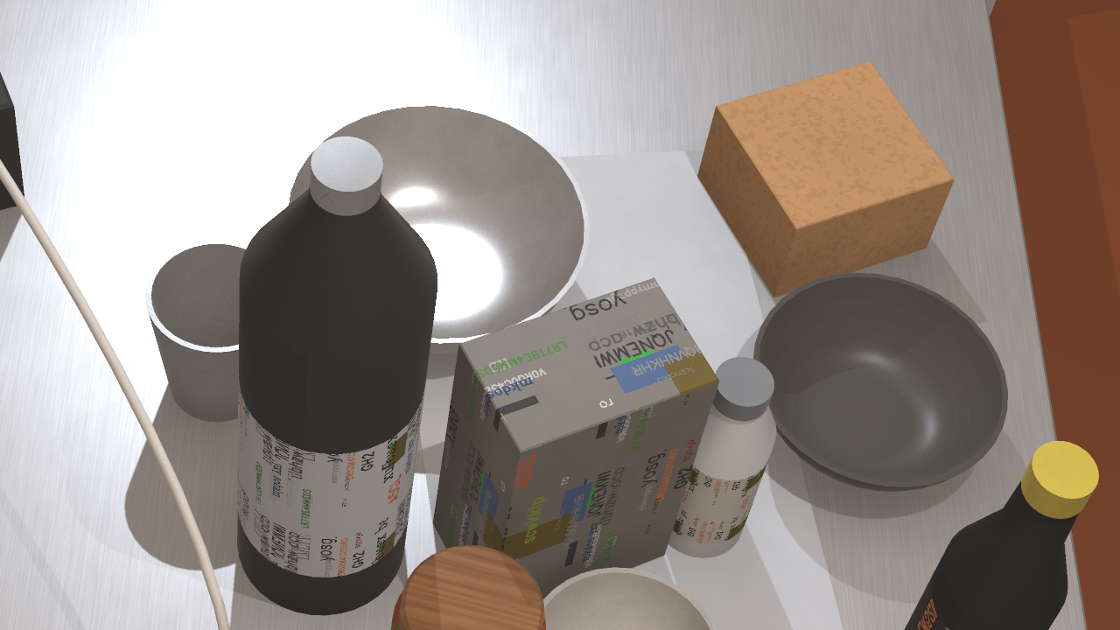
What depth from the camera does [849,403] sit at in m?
1.26

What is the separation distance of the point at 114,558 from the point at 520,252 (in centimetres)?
29.8

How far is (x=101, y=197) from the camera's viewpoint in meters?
1.29

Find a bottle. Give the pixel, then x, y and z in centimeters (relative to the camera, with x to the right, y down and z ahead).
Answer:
(331, 387), at (-10.1, 3.2, 97.9)

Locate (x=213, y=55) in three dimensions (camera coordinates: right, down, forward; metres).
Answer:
(-0.213, -0.160, 1.365)

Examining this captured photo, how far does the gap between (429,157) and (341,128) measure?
60mm

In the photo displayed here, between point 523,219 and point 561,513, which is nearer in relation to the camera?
point 561,513

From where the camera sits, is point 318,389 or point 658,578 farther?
point 658,578

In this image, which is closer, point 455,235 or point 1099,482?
point 455,235

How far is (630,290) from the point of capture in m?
1.08

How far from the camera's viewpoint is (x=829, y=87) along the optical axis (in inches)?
51.99

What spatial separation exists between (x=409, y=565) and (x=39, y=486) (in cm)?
20.0

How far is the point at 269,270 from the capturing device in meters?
0.96

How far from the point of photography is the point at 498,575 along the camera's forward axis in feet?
3.39

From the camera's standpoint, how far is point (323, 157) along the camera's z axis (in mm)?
925

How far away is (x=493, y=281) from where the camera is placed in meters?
1.28

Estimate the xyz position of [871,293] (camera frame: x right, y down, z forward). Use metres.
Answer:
(0.179, -0.012, 1.272)

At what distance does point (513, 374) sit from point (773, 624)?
9.12 inches

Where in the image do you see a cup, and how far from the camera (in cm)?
(199, 317), 121.4 cm
